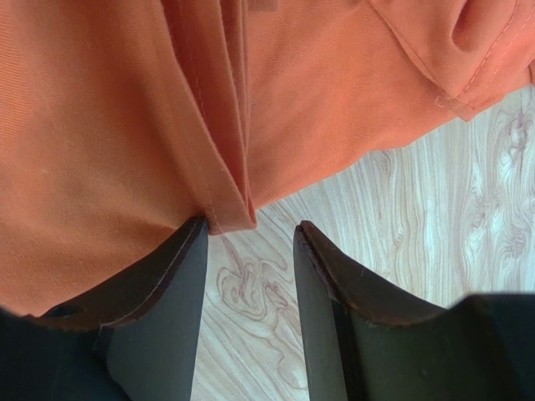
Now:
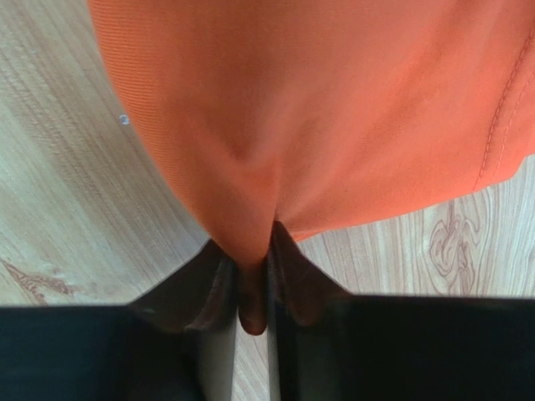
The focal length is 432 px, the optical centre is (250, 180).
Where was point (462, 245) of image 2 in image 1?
[270, 285]
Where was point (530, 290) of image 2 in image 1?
hidden
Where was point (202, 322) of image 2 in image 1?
on the gripper
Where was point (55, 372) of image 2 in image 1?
on the gripper
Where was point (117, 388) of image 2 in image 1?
on the gripper
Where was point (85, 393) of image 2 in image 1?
on the gripper
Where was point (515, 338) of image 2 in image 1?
on the gripper
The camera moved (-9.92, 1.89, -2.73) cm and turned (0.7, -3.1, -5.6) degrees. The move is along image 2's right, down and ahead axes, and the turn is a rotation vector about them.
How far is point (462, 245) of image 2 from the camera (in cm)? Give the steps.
In image 1: (270, 285)
Lens distortion: small
Corrected for the turn = (270, 285) rotated by (-0.7, 3.1, 5.6) degrees = (283, 294)
Parallax in x = 283 - 462 = -179 px
Pixels from centre = 283 - 250 = 33 px
Depth = (focal length * move right - pixels from centre * move ahead) / parallax = (432 * (-9.92) - 33 * (-2.73)) / (-179) = (-4285.44 - (-90.09)) / (-179) = -4195.35 / (-179) = 23.4 cm
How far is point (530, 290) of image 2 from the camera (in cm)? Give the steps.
In image 1: hidden, so can't triangulate
Depth: about 30.1 cm
